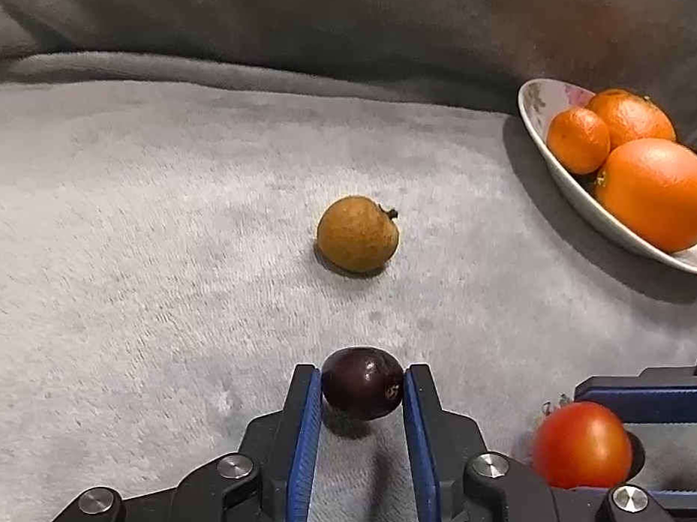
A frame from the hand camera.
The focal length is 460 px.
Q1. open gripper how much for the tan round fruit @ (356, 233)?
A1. 1.1 inches

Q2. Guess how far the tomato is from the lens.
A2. 4.4 inches

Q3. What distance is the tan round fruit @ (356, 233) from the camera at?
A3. 6.2 inches

